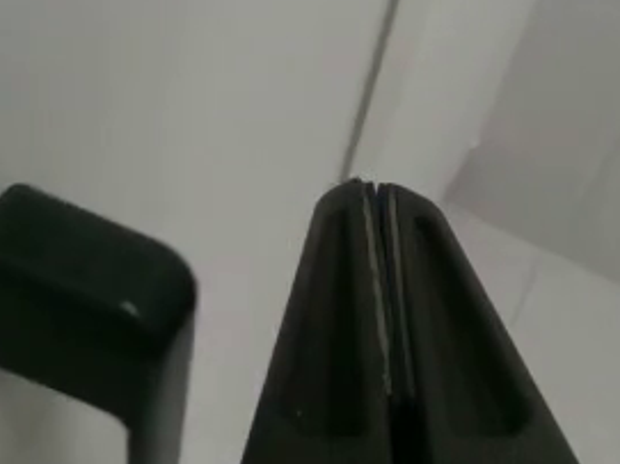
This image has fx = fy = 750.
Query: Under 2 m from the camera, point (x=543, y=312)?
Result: yes
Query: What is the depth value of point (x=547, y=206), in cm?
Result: 110.4 cm
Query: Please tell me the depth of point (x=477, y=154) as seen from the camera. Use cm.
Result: 110.2 cm
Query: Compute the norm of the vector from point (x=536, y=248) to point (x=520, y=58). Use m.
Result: 0.315 m
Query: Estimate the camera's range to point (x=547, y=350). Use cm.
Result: 102.3 cm
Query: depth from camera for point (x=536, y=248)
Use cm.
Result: 115.5 cm
